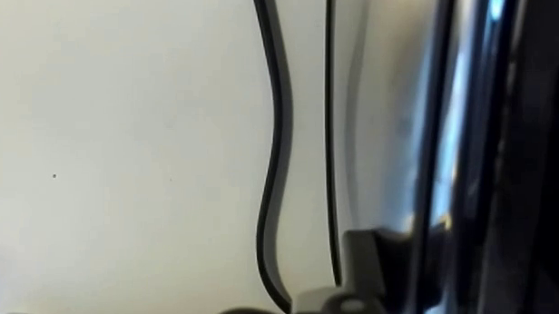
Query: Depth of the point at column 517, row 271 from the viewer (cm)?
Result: That's 14.0 centimeters.
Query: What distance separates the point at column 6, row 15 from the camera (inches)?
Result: The point at column 6, row 15 sits about 13.0 inches away.
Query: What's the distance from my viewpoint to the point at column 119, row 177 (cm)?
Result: I'd say 35.4 centimeters.
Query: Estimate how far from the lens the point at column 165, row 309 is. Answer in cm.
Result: 38.1 centimeters from the camera.
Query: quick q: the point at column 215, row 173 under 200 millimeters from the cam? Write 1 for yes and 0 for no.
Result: 0
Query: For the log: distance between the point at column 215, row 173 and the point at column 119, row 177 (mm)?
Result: About 51 millimeters.
